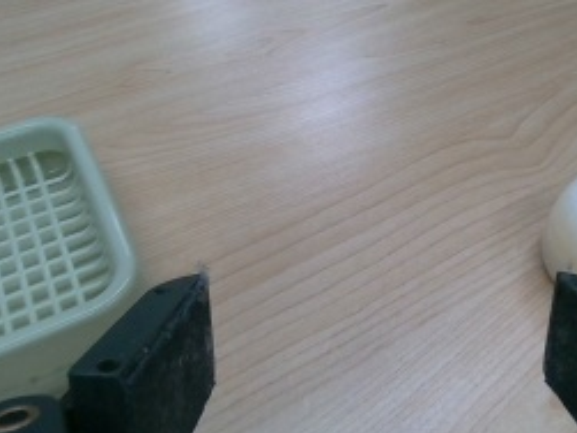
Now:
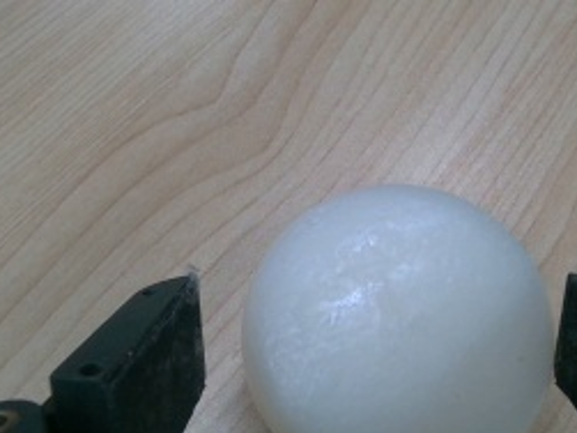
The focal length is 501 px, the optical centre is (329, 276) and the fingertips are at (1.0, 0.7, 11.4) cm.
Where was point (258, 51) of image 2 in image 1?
[534, 122]
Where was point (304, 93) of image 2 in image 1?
[560, 146]
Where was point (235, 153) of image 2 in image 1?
[519, 162]
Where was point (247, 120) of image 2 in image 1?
[526, 150]
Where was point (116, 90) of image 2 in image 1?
[451, 120]
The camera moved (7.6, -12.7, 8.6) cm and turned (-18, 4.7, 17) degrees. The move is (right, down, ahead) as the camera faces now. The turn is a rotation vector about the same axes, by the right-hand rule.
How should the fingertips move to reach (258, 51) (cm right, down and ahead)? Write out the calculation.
Same point in image 1: (534, 122)
Lens distortion: small
Corrected for the turn = (534, 122) rotated by (18, -4.7, -17) degrees = (434, -126)
Parallax in y = -126 - 51 = -177 px
Pixels from centre = -126 - 276 = -402 px
Depth = (focal length · move down - pixels from centre · move ahead) / parallax = (501 · (-12.7) - (-402) · 8.6) / (-177) = (-6362.7 - (-3457.2)) / (-177) = -2905.5 / (-177) = 16.4 cm
Right of the camera = (x - centre x) · depth / focal length = (258 - 329) · 16.4 / 501 = -2.3 cm
Down from the camera = (y - centre y) · depth / focal length = (51 - 276) · 16.4 / 501 = -7.4 cm
From the fingertips = (right, down, depth) - fingertips = (-2.3, -7.4, 16.4) - (1.0, 0.7, 11.4) = (-3.3, -8.1, 5.0) cm
Between the fingers? no
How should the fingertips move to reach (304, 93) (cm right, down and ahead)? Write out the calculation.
Same point in image 1: (560, 146)
Lens distortion: small
Corrected for the turn = (560, 146) rotated by (18, -4.7, -17) degrees = (467, -103)
Parallax in y = -103 - 93 = -196 px
Pixels from centre = -103 - 276 = -379 px
Depth = (focal length · move down - pixels from centre · move ahead) / parallax = (501 · (-12.7) - (-379) · 8.6) / (-196) = (-6362.7 - (-3259.4)) / (-196) = -3103.3 / (-196) = 15.8 cm
Right of the camera = (x - centre x) · depth / focal length = (304 - 329) · 15.8 / 501 = -0.8 cm
Down from the camera = (y - centre y) · depth / focal length = (93 - 276) · 15.8 / 501 = -5.8 cm
From the fingertips = (right, down, depth) - fingertips = (-0.8, -5.8, 15.8) - (1.0, 0.7, 11.4) = (-1.8, -6.5, 4.4) cm
Between the fingers? no
